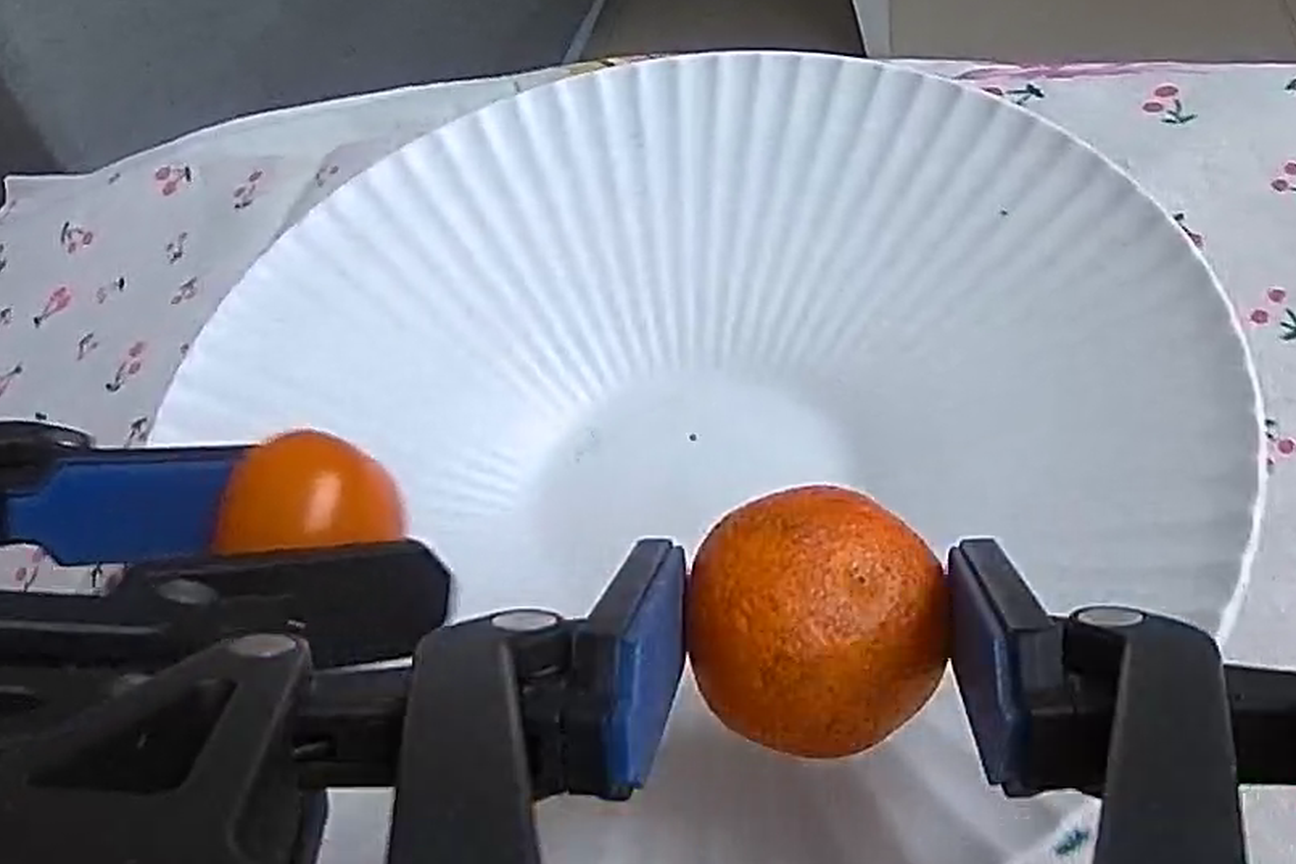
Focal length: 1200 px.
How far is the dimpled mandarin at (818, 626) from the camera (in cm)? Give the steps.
True size: about 3.3 cm
Opposite edges: (818, 485), (818, 760)
Size in pixels = 760 - 485 = 275 px
Depth = focal length * true size / size in pixels = 1200 * 3.3 / 275 = 14.4 cm
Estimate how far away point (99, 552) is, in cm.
16.5
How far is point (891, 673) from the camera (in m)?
0.132
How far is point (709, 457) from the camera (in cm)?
24.4
